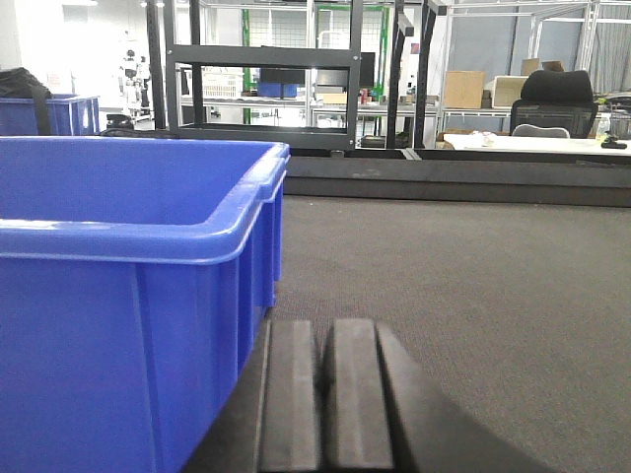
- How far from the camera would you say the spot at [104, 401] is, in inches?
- ~10.5 in.
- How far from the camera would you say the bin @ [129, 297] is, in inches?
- ~9.6 in.
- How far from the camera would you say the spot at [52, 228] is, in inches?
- ~8.9 in.
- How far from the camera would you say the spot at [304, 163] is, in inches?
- ~40.4 in.
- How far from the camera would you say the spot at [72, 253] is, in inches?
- ~9.0 in.
